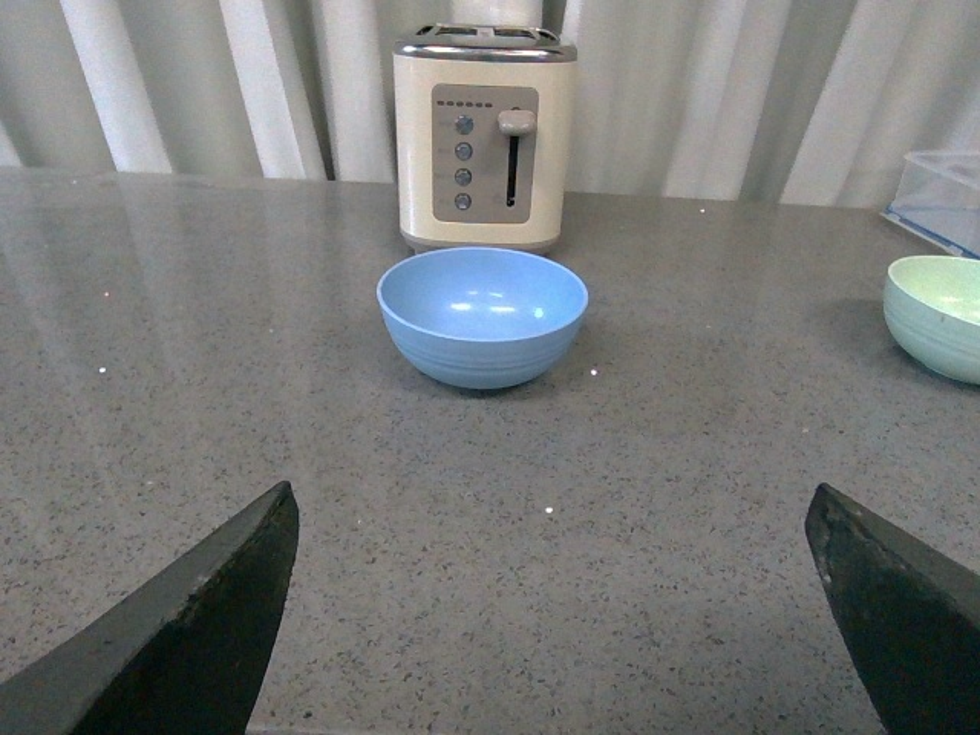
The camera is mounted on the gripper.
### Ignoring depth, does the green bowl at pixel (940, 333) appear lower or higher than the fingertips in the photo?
higher

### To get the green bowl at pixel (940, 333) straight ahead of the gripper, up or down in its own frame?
down

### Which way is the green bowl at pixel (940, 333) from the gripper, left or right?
right

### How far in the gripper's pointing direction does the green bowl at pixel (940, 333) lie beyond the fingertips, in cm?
28.0

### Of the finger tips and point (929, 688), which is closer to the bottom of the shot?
point (929, 688)

